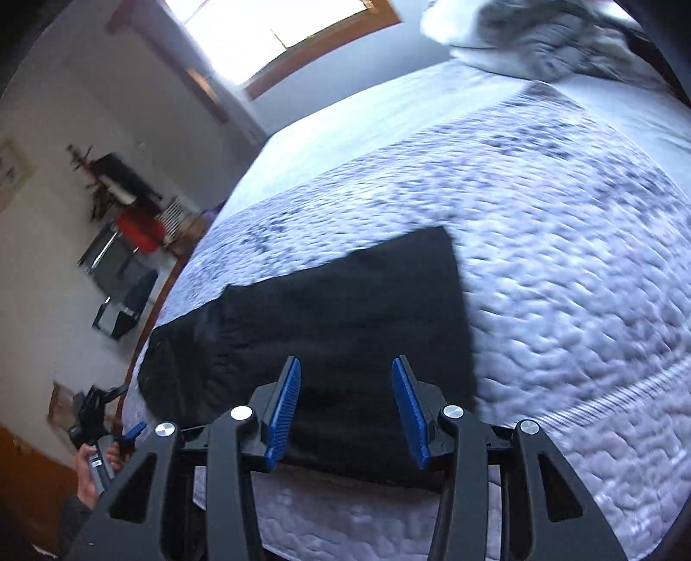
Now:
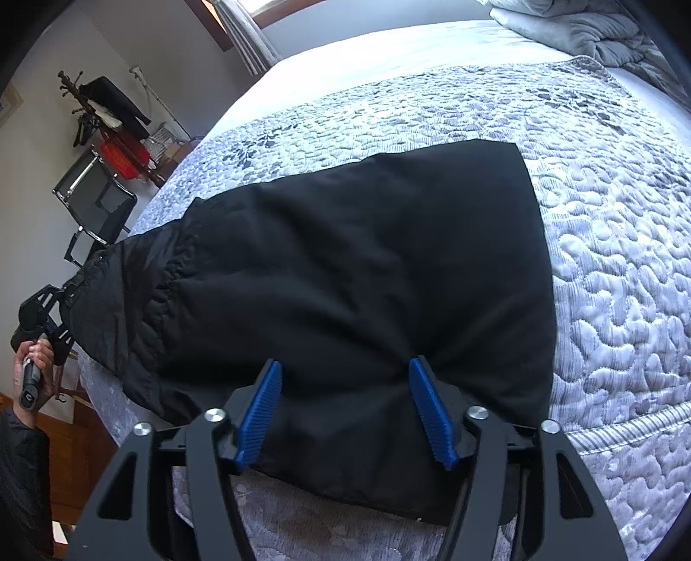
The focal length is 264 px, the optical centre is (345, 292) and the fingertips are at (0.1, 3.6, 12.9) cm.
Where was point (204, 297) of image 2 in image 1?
[253, 360]
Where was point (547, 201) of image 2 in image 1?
[486, 254]
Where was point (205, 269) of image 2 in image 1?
[252, 340]
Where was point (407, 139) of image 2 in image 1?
[385, 220]
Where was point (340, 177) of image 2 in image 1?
[334, 271]
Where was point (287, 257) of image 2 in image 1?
[306, 327]
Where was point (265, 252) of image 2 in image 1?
[293, 325]
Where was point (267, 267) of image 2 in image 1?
[293, 335]
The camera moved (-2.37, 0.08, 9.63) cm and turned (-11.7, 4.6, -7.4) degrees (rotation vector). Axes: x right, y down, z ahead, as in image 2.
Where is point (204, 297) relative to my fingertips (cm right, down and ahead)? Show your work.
Same point in image 1: (253, 360)
Lens distortion: too large to triangulate
Depth ≈ 14.9 cm
Right of the camera ≈ -8.9 cm
Down from the camera ≈ 0.3 cm
Offset = (right, down, depth) - fingertips = (-8.9, 0.3, 14.9) - (0.1, 3.6, 12.9) = (-9.0, -3.3, 2.0) cm
Between the fingers? no
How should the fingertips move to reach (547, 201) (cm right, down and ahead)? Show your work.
Same point in image 1: (486, 254)
Lens distortion: too large to triangulate
Depth ≈ 16.0 cm
Right of the camera ≈ 16.6 cm
Down from the camera ≈ -7.5 cm
Offset = (right, down, depth) - fingertips = (16.6, -7.5, 16.0) - (0.1, 3.6, 12.9) = (16.5, -11.1, 3.1) cm
Between the fingers? no
